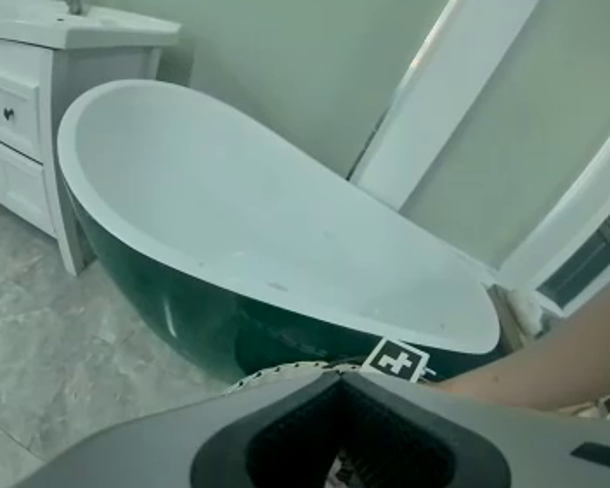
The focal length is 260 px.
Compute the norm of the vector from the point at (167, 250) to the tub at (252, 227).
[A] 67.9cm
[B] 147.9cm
A

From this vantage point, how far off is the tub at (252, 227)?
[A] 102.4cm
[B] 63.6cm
A

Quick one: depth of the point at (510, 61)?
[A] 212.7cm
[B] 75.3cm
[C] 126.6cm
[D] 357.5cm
B

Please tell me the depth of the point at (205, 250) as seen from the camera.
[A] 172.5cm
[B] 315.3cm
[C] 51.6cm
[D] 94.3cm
D

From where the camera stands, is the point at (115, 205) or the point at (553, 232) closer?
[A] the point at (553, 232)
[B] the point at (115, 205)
B

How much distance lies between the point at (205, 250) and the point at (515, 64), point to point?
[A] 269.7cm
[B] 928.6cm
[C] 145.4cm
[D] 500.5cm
C

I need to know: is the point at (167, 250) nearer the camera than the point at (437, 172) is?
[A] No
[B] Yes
B

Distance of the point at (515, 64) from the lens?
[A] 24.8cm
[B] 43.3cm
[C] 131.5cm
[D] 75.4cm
D

